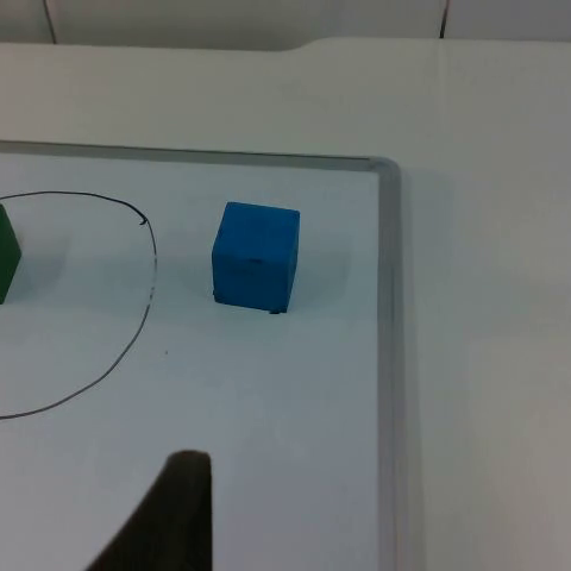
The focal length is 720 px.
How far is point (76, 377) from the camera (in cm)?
45.1
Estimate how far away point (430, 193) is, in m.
0.564
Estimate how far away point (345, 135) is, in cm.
61.7
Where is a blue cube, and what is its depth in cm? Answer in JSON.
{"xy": [256, 246], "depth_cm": 45.1}
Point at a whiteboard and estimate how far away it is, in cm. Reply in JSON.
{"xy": [274, 393], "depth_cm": 43.9}
